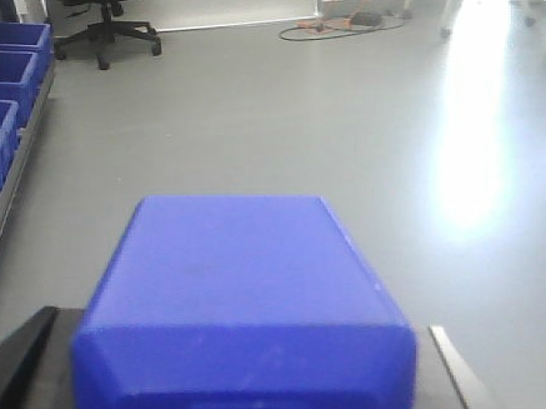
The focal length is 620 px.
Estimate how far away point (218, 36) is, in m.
3.719
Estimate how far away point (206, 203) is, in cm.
14.4
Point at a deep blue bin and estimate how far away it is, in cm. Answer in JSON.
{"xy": [245, 352], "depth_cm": 7.8}
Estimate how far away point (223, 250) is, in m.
0.102
